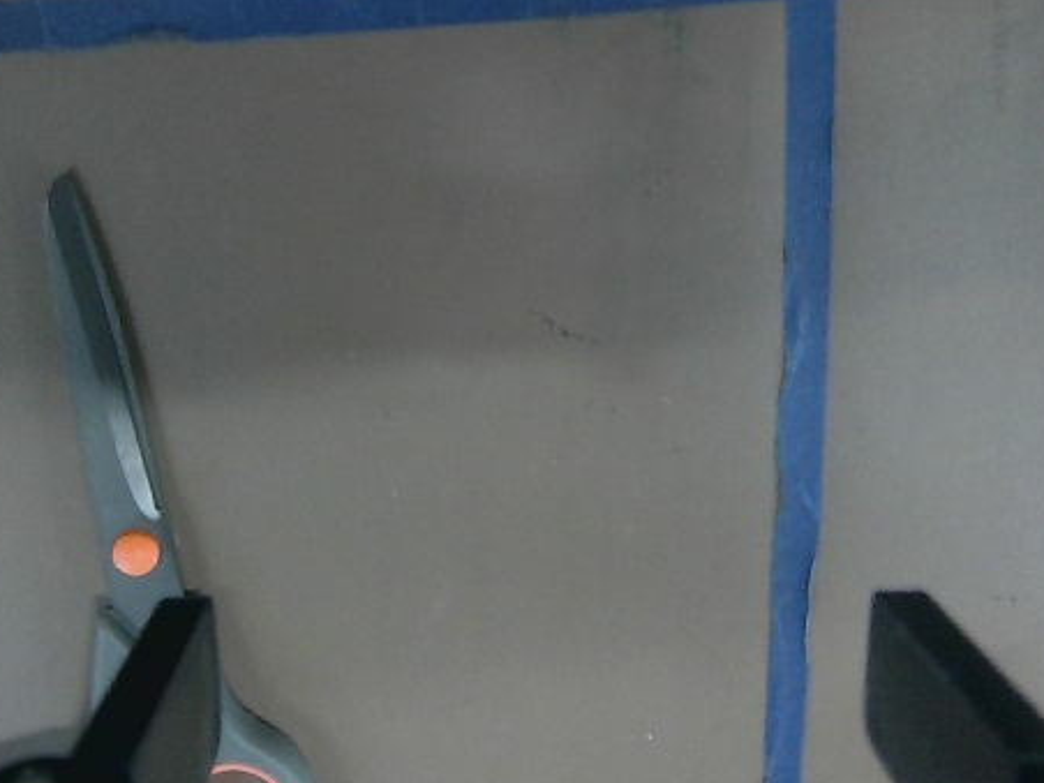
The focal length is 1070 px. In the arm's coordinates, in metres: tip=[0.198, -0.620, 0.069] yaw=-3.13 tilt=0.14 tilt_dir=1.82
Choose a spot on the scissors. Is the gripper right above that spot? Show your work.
Scissors: pixel (139, 564)
Where the gripper would land: (496, 494)
Error right in the image ~ -0.077 m
Error up in the image ~ -0.011 m
Image right, in the arm's axes = (cos(yaw), sin(yaw)) = (cos(-3.13), sin(-3.13)) = (-1.000, -0.012)
Image up, in the arm's axes = (-sin(yaw), cos(yaw)) = (0.012, -1.000)
Move = error right * image right + error up * image up = -0.077 * (-1.000, -0.012) + (-0.011) * (0.012, -1.000) = (0.077, 0.012) m
New position = tip + move = (0.198, -0.620) + (0.077, 0.012) = (0.275, -0.608) m
Length of the move = sqrt(0.077**2 + 0.012**2) = 0.078 m
Lined up (within 0.02 m)? 0.078 >= 0.02, so no
